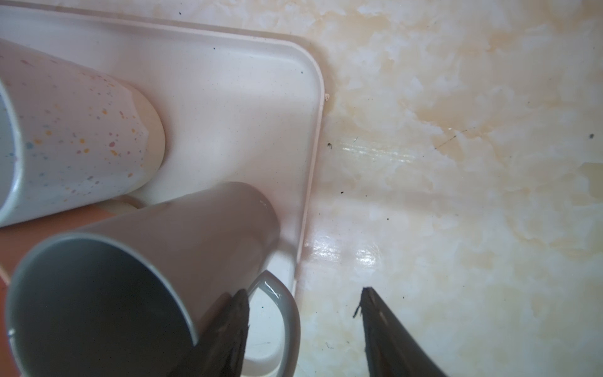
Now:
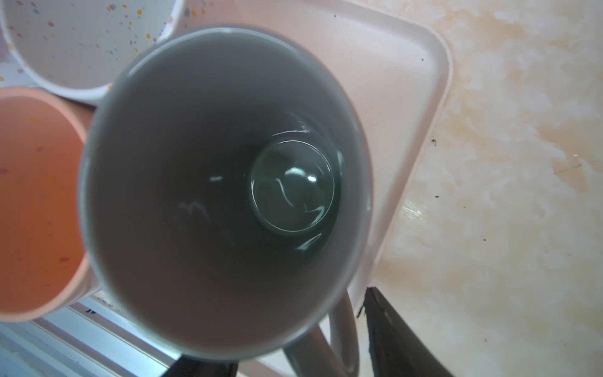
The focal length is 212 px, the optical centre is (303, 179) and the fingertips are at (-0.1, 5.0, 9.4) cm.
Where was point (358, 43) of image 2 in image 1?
[241, 70]
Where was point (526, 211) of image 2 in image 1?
[417, 187]
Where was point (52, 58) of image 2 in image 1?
out of view
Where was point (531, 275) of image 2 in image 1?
[429, 238]
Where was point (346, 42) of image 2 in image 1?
[231, 71]
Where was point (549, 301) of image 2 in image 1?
[446, 256]
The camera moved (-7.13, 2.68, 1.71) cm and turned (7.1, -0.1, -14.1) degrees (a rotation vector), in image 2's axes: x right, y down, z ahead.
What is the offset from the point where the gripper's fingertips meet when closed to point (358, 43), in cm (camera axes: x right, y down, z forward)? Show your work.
Match in image 1: (241, 70)
Lens distortion: small
With the camera's turn undone = (241, 70) rotated by (-7.1, 0.1, 14.1) degrees = (269, 90)
Parallax in x = 269 - 358 = -89 px
Pixels from centre = 269 - 303 = -34 px
Depth = (focal length * move right - pixels from centre * move ahead) / parallax = (212 * (-7.13) - (-34) * 1.71) / (-89) = (-1511.56 - (-58.14)) / (-89) = -1453.42 / (-89) = 16.3 cm
Right of the camera ≈ 4.2 cm
Down from the camera ≈ -9.8 cm
Offset = (right, down, depth) - fingertips = (4.2, -9.8, 16.3) - (-0.1, 5.0, 9.4) = (4.3, -14.8, 6.9) cm
Between the fingers? no
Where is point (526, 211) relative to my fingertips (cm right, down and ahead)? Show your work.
Match in image 1: (417, 187)
Lens distortion: small
With the camera's turn undone = (417, 187) rotated by (-7.1, 0.1, 14.1) degrees = (411, 242)
Parallax in x = 411 - 526 = -115 px
Pixels from centre = 411 - 303 = 108 px
Depth = (focal length * move right - pixels from centre * move ahead) / parallax = (212 * (-7.13) - 108 * 1.71) / (-115) = (-1511.56 - 184.68) / (-115) = -1696.24 / (-115) = 14.7 cm
Right of the camera = (x - centre x) * depth / focal length = (526 - 303) * 14.7 / 212 = 15.5 cm
Down from the camera = (y - centre y) * depth / focal length = (211 - 179) * 14.7 / 212 = 2.2 cm
Offset = (right, down, depth) - fingertips = (15.5, 2.2, 14.7) - (-0.1, 5.0, 9.4) = (15.6, -2.8, 5.3) cm
Between the fingers? no
